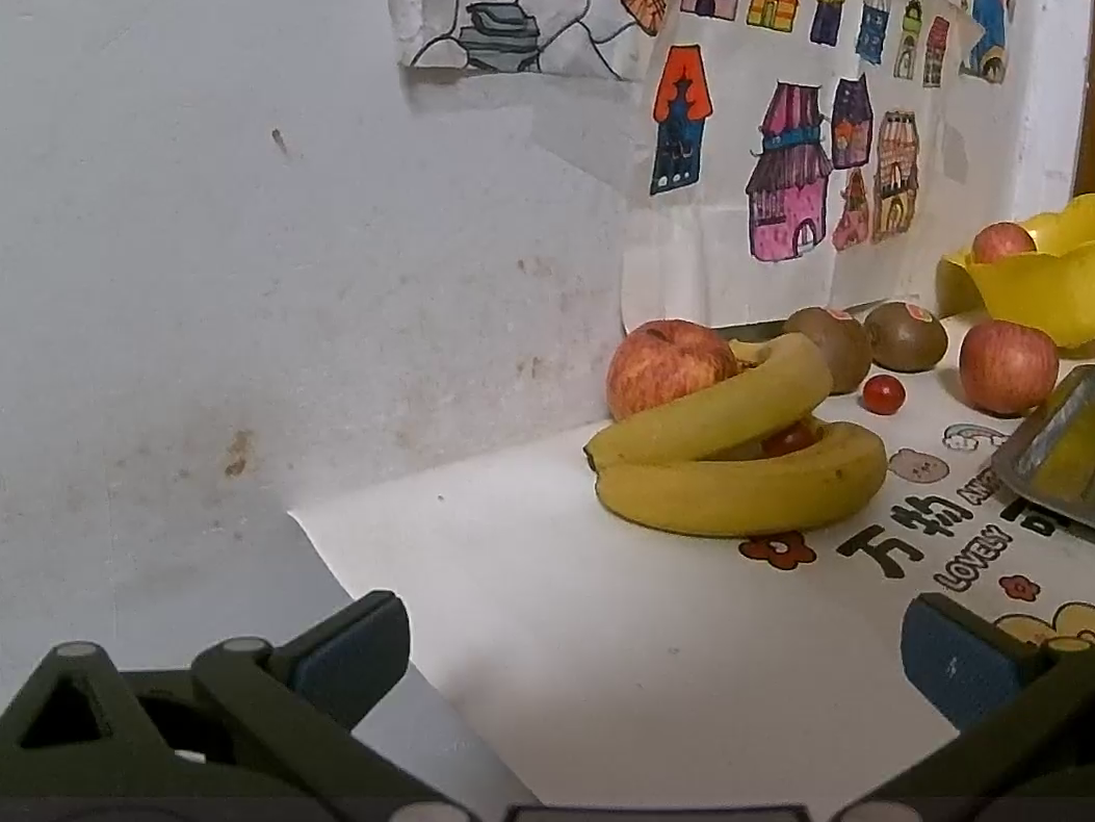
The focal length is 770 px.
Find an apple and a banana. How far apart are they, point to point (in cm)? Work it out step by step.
Apple: pixel (669, 359), depth ≈ 36.2 cm
Banana: pixel (761, 401), depth ≈ 34.4 cm
Gap across the image ≈ 4.6 cm
Depth gap = 36.2 - 34.4 = 1.8 cm
Distance = sqrt(gap across the image^2 + depth gap^2) = sqrt(4.6^2 + 1.8^2) = 4.9 cm
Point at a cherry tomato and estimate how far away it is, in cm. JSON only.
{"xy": [883, 396], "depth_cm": 45.0}
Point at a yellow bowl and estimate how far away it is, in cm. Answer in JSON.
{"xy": [1091, 279], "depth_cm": 53.6}
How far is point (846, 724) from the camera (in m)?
0.22
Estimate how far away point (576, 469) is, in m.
0.35
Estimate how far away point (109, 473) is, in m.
0.23
